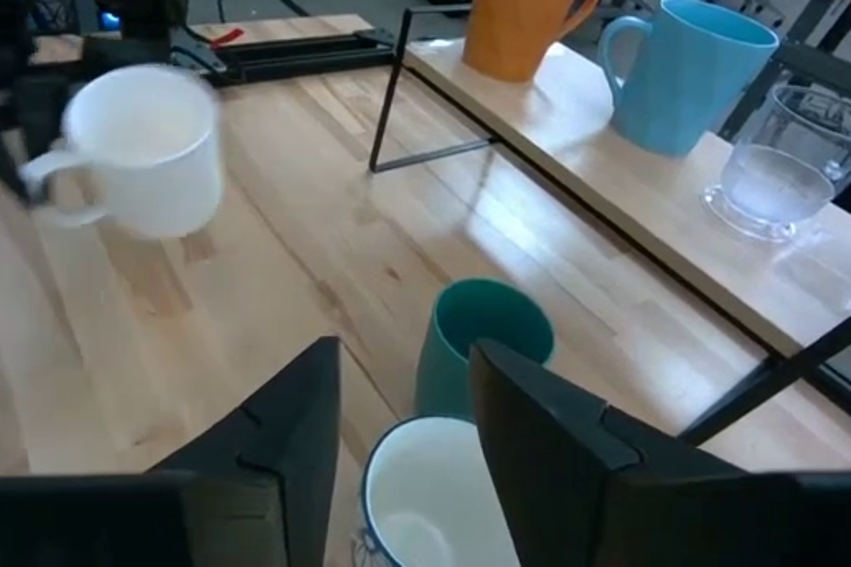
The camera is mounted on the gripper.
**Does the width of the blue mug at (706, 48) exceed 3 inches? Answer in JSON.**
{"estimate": true}

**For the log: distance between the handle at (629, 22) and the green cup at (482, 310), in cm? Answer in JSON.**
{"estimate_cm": 25.3}

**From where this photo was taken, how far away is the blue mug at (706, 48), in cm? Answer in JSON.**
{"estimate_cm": 37.7}

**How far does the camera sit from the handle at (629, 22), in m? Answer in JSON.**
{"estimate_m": 0.410}

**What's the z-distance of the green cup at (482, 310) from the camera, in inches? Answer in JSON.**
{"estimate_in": 14.6}

